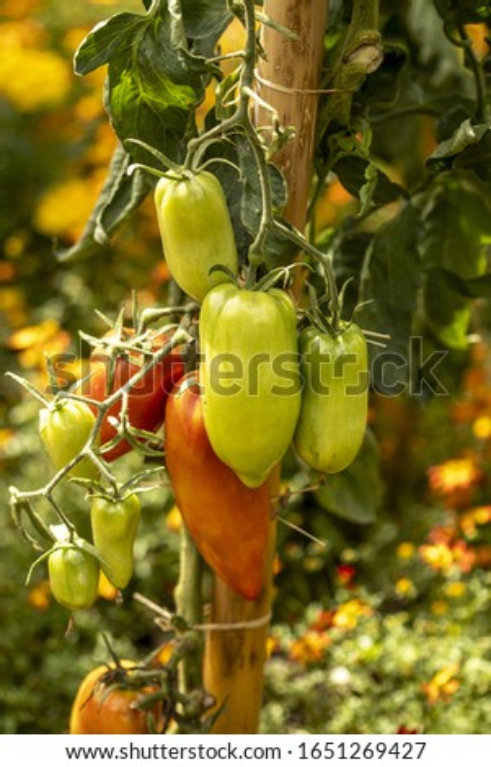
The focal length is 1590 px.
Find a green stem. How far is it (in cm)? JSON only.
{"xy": [320, 260], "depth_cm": 65.2}
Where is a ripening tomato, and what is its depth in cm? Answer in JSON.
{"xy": [214, 496], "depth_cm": 71.4}
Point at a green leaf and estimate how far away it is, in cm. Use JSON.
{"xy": [392, 292], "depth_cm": 82.5}
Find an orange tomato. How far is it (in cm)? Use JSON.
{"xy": [111, 704], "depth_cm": 83.7}
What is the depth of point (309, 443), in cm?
66.6
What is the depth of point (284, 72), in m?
0.707
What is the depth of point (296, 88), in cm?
70.8
